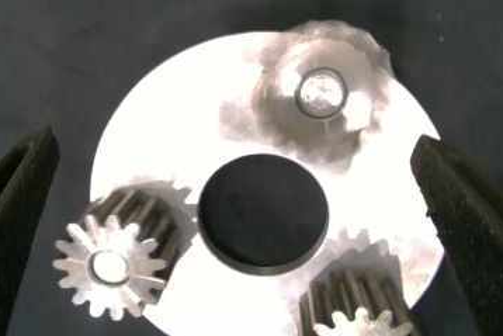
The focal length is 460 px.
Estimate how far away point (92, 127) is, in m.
0.183
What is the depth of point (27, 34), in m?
0.177
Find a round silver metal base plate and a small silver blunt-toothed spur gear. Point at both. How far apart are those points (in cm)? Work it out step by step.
Round silver metal base plate: pixel (183, 127), depth ≈ 17.0 cm
Small silver blunt-toothed spur gear: pixel (117, 246), depth ≈ 15.4 cm
Offset in the image plane ≈ 4.7 cm
Depth offset = 17.0 − 15.4 = 1.6 cm
Straight-line distance = √(offset in the image plane² + depth offset²) = √(4.7² + 1.6²) = 5.0 cm
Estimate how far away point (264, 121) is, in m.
0.160
